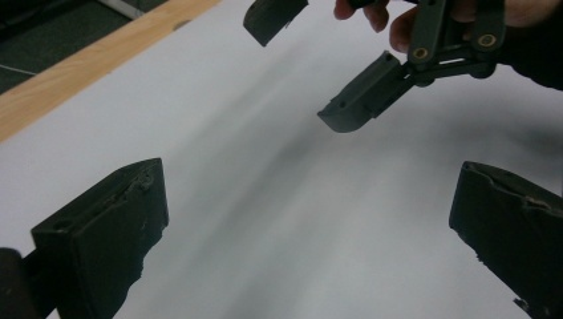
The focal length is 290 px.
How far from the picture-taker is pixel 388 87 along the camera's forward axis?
122mm

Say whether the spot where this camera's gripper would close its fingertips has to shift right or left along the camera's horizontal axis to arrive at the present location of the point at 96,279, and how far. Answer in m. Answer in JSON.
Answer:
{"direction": "left", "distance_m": 0.050}

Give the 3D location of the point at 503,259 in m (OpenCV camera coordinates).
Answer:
(0.055, 0.025, 0.071)

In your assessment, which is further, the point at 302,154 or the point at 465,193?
the point at 302,154

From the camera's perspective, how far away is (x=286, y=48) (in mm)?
375

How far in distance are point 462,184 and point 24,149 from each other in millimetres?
369

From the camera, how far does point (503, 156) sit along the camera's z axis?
305 millimetres

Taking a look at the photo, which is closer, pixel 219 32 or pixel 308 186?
pixel 308 186

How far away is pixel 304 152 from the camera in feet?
0.967

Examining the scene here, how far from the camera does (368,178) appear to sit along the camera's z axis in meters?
0.282

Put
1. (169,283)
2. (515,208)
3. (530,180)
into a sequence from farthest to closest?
(530,180)
(169,283)
(515,208)

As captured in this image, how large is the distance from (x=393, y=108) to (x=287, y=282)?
0.232 m

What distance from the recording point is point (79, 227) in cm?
5.7

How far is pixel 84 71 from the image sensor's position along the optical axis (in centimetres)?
38.0

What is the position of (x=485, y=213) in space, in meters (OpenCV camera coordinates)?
(0.055, 0.014, 0.076)

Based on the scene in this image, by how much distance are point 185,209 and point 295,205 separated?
9.9 cm

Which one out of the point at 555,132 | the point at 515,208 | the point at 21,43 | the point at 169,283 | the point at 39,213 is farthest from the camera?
the point at 21,43

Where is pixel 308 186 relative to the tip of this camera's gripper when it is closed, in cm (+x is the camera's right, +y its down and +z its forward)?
(1.6, 2.0, 16.1)

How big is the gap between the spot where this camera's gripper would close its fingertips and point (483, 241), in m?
0.059

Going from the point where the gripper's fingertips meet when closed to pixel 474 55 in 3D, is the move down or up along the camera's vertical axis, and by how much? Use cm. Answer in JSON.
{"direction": "up", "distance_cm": 4.9}

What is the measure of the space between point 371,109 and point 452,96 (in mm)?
293

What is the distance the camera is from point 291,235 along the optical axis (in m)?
0.246

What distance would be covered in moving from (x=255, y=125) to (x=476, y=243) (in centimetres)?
25.2

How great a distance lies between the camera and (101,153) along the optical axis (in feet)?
0.936

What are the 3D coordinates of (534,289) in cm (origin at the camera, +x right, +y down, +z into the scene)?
(5.6, 2.9, 6.3)

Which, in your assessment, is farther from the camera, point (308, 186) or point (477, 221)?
point (308, 186)

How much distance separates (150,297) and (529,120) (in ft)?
1.434
